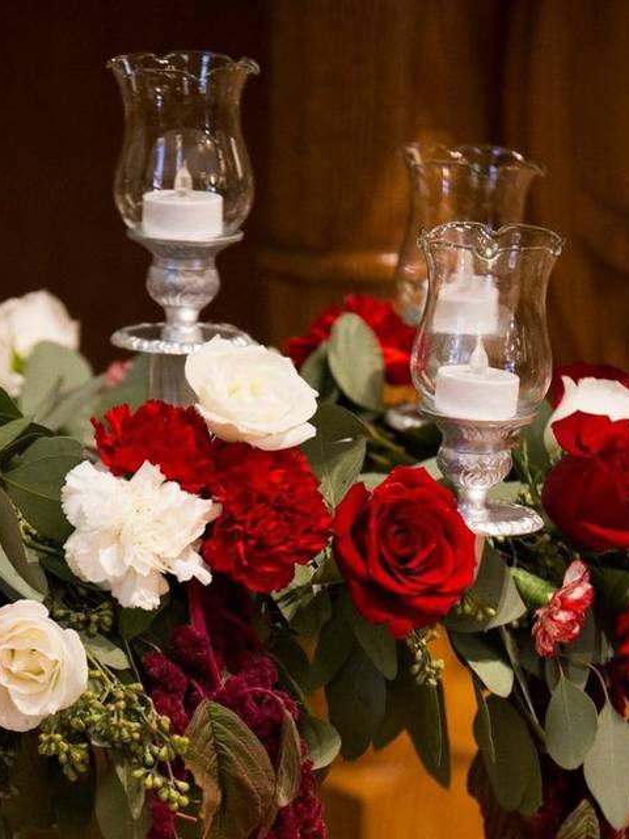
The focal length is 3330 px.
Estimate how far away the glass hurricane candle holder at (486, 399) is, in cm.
150.7
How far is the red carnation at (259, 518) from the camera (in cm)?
145.2
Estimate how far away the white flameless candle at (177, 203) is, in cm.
157.8
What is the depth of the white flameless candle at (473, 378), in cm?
149.1
